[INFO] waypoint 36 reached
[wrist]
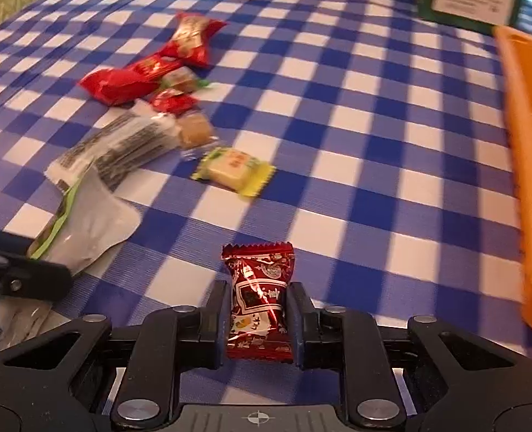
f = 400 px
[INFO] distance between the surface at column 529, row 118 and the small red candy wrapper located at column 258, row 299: 182 mm
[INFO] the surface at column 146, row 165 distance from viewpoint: 258 mm
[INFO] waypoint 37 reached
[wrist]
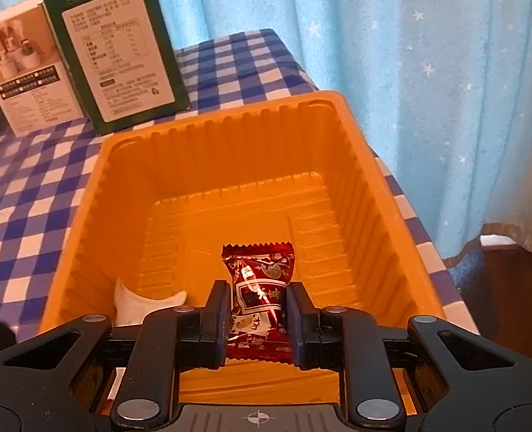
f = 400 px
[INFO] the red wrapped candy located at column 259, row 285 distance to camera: 141 mm
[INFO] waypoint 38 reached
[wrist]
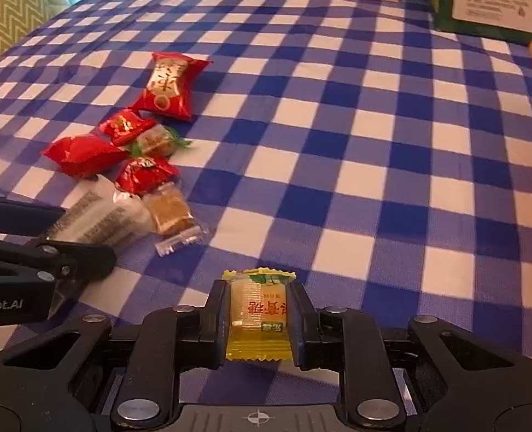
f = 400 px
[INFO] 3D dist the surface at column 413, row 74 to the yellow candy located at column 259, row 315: 261 mm
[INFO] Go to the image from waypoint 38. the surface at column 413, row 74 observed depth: 306 mm
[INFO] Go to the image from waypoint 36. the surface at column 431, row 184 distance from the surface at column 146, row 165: 184 mm
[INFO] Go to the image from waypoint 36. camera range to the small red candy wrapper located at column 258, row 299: 137 mm
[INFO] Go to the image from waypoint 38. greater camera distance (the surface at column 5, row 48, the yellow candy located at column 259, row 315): the surface at column 5, row 48
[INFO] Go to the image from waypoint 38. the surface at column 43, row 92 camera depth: 353 mm
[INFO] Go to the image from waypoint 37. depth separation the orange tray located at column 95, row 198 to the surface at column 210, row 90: 227 mm
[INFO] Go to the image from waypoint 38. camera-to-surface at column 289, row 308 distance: 119 mm
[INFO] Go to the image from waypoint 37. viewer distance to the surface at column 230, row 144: 348 mm
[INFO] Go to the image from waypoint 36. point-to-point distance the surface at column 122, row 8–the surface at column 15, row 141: 245 mm
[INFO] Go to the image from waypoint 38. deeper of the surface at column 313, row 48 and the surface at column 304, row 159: the surface at column 313, row 48
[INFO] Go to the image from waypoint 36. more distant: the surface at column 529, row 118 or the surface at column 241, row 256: the surface at column 529, row 118
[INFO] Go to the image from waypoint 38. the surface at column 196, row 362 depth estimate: 90 mm
